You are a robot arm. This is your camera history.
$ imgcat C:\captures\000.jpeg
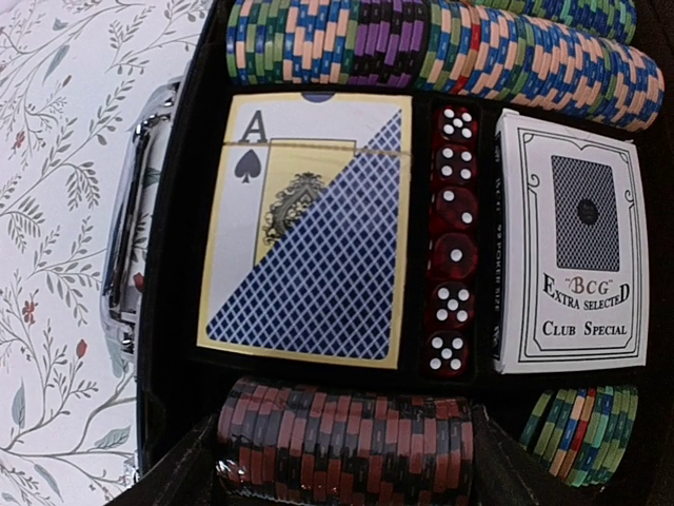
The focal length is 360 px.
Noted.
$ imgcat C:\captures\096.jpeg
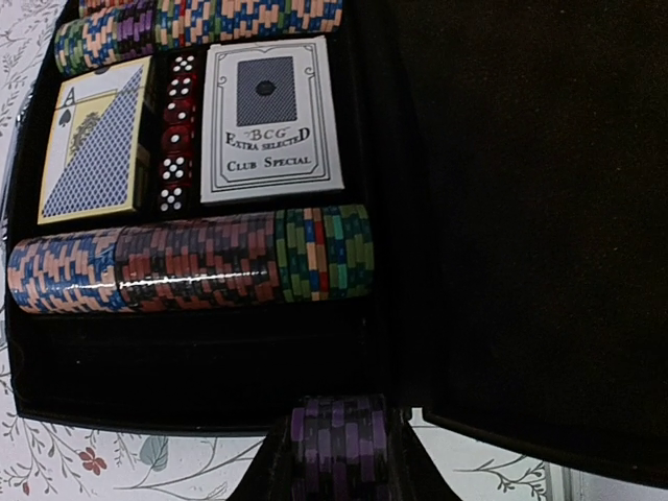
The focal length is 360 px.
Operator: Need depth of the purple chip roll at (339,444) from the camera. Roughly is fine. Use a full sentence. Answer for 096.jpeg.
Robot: The distance from the camera to the purple chip roll at (339,444) is 7 cm.
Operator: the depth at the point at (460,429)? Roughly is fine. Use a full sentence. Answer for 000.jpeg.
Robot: Relative to the camera, the point at (460,429) sits at a depth of 8 cm.
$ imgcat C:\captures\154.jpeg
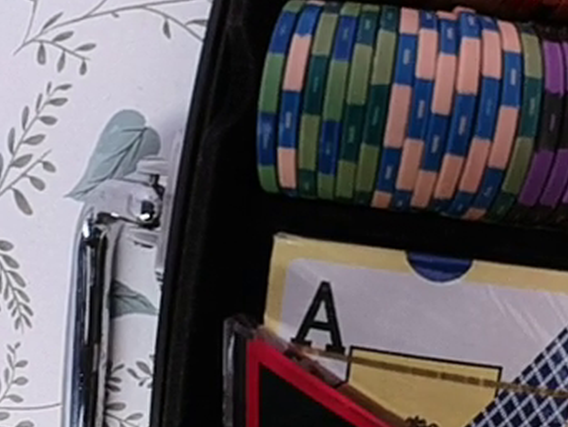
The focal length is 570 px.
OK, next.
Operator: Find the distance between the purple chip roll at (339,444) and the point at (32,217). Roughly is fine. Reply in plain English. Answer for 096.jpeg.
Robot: Straight-line distance, the purple chip roll at (339,444) to the point at (32,217): 19 cm.
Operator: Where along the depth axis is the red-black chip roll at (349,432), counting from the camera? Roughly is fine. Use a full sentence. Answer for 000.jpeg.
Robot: The camera sees the red-black chip roll at (349,432) at a depth of 8 cm.
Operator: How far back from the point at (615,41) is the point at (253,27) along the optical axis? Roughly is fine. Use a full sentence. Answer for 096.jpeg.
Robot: The distance from the camera to the point at (253,27) minus the distance to the point at (615,41) comes out to 10 cm.
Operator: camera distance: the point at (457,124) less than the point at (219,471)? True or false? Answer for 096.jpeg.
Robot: True.
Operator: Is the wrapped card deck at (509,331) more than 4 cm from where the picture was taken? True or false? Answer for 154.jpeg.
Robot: True.
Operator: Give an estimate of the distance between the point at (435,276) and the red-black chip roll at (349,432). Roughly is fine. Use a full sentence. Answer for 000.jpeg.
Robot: The 3D distance between the point at (435,276) and the red-black chip roll at (349,432) comes to 6 cm.
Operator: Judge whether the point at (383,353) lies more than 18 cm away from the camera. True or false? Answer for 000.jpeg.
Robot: False.
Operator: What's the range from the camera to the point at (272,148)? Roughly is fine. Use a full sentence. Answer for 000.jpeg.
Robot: The scene depth at the point at (272,148) is 11 cm.
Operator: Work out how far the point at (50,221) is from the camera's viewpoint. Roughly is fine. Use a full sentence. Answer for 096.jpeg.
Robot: As far as I can tell, the point at (50,221) is 14 cm from the camera.
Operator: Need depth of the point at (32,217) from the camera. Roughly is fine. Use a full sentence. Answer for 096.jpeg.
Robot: The depth of the point at (32,217) is 14 cm.
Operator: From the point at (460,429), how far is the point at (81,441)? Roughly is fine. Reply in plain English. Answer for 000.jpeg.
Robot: Straight-line distance, the point at (460,429) to the point at (81,441): 18 cm.
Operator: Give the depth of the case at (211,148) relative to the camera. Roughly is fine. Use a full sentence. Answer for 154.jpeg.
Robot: As far as I can tell, the case at (211,148) is 10 cm from the camera.
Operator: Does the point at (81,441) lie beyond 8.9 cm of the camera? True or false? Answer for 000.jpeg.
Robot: True.
